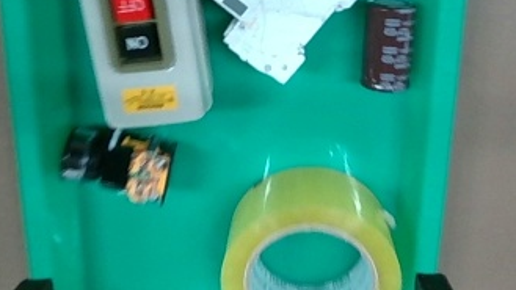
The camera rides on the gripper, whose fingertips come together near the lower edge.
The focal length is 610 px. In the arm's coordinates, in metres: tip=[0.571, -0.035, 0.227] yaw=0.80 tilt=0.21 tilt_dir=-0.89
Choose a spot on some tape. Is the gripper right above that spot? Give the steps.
Tape: at (242, 268)
Where the gripper would land: (265, 69)
Gap right in the picture ≈ -0.016 m
Gap up in the picture ≈ -0.123 m
Picture right, in the arm's axes = (cos(yaw), sin(yaw)) = (cos(0.80), sin(0.80)) = (0.697, 0.717)
Picture up, in the arm's axes = (-sin(yaw), cos(yaw)) = (-0.717, 0.697)
Move = gap right · picture right + gap up · picture up = -0.016 · (0.697, 0.717) + (-0.123) · (-0.717, 0.697) = (0.077, -0.097) m
Goal = tip + move = (0.571, -0.035) + (0.077, -0.097) = (0.648, -0.132) m
Length of the move = √(0.077² + (-0.097)²) = 0.124 m
Lined up (within 0.02 m)? 0.124 ≥ 0.02, so no
